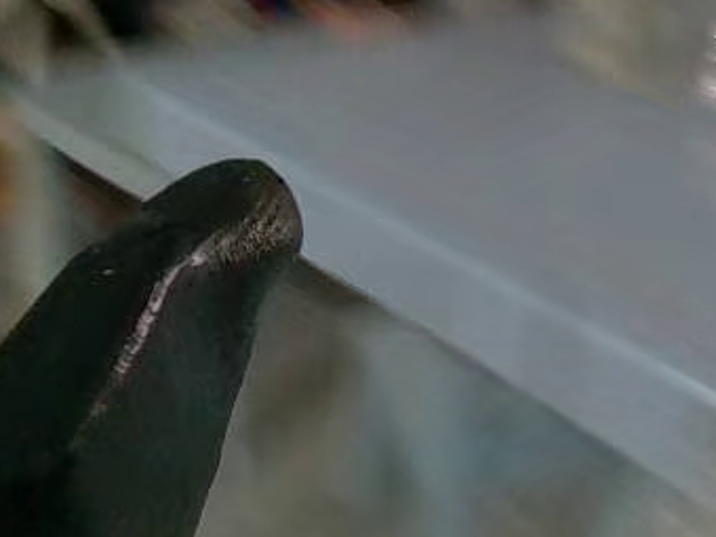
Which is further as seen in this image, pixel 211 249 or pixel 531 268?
pixel 531 268

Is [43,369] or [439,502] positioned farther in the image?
[439,502]

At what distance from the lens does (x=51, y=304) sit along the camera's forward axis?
75mm

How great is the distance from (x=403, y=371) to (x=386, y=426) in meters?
0.166

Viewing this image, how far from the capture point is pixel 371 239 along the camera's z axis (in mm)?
322

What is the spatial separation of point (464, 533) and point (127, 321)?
2.773ft

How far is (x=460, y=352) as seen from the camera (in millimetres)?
293

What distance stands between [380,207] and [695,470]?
151 mm

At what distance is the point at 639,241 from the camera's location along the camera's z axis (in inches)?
12.20

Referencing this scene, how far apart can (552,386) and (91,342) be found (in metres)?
0.212

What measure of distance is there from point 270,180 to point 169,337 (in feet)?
0.103

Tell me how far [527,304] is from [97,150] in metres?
0.831

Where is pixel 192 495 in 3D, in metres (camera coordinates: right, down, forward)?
(-0.015, 0.021, 0.084)

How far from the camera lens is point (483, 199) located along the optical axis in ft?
1.121

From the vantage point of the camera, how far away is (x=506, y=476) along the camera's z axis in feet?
2.878

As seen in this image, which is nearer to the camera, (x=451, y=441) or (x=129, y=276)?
(x=129, y=276)

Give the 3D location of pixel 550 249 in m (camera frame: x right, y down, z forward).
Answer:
(0.070, -0.007, 0.307)

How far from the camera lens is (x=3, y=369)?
7.0 cm

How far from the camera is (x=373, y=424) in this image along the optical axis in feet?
3.383

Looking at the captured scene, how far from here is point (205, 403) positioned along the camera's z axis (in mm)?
83

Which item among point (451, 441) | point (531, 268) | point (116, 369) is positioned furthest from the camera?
point (451, 441)

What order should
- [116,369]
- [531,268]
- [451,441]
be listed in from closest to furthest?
[116,369]
[531,268]
[451,441]

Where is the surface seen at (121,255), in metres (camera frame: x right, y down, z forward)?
(-0.020, -0.001, 0.078)
